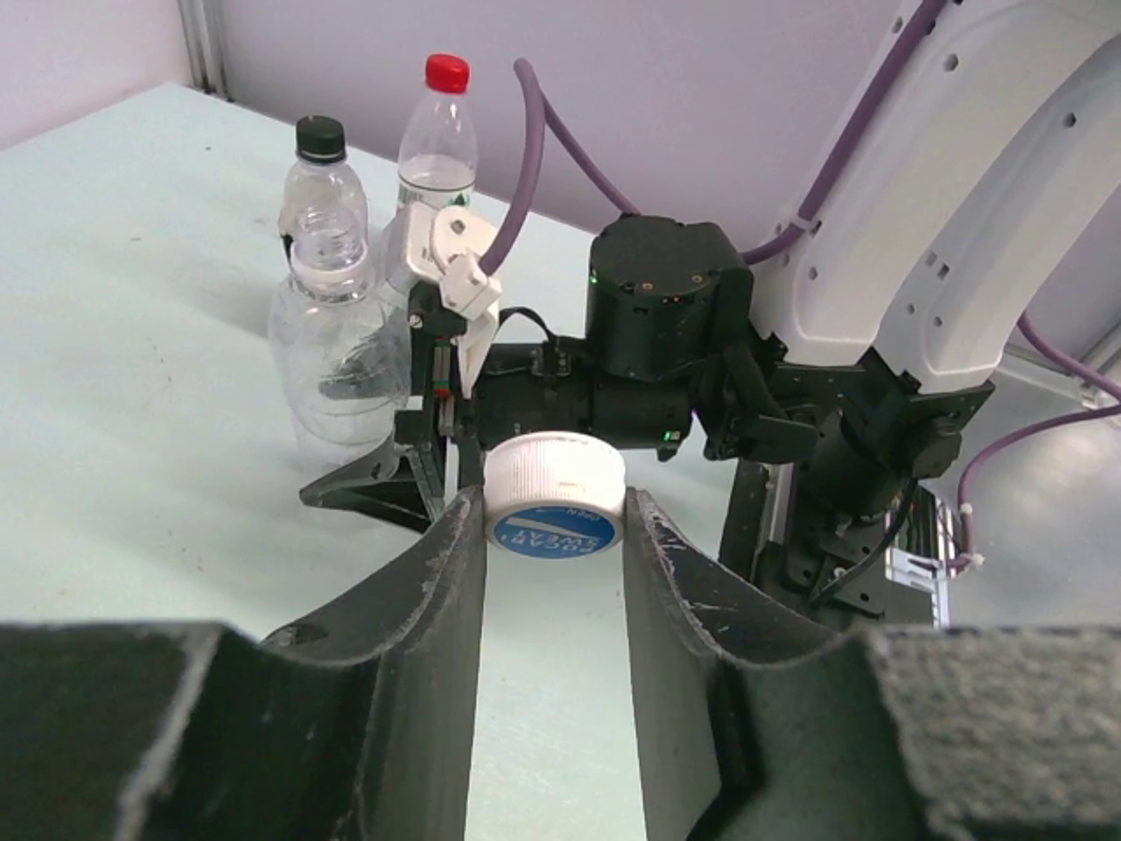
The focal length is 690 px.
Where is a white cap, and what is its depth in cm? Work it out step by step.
Position in the image: (554, 486)
Edge pixels: (484, 494), (624, 494)
Apparent size = 624 - 484 = 140 px
Actual size ≈ 2.8 cm
Distance from the camera = focal length * actual size / apparent size = 690 * 2.8 / 140 = 13.8 cm
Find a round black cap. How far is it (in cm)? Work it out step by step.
Position in the image: (321, 139)
Edge pixels: (296, 140), (344, 140)
Apparent size = 344 - 296 = 48 px
Actual size ≈ 2.9 cm
Distance from the camera = focal length * actual size / apparent size = 690 * 2.9 / 48 = 41.7 cm
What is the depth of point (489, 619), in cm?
40.0
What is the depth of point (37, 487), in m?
0.398
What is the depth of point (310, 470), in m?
0.423
